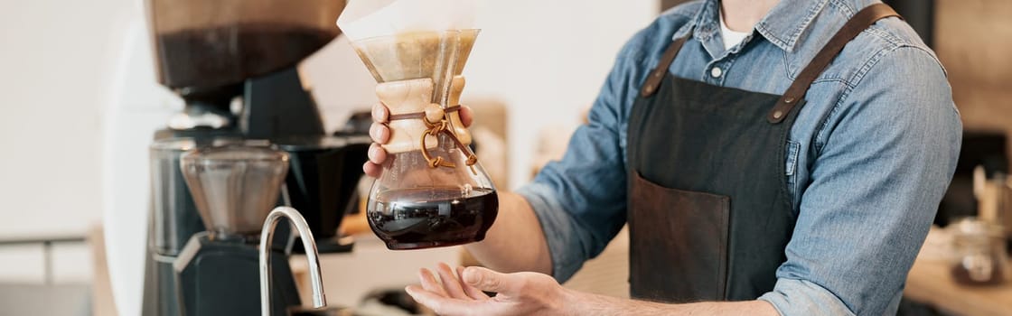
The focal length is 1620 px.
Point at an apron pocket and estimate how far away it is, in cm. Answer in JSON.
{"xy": [677, 243], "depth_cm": 201.4}
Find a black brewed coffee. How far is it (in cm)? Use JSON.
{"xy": [432, 217], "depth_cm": 158.6}
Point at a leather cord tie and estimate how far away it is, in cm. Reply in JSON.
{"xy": [436, 133], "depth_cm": 161.1}
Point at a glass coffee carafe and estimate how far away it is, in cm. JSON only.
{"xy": [427, 143], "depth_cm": 160.8}
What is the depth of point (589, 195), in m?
2.16
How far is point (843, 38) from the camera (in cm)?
185.1
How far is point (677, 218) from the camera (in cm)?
200.3
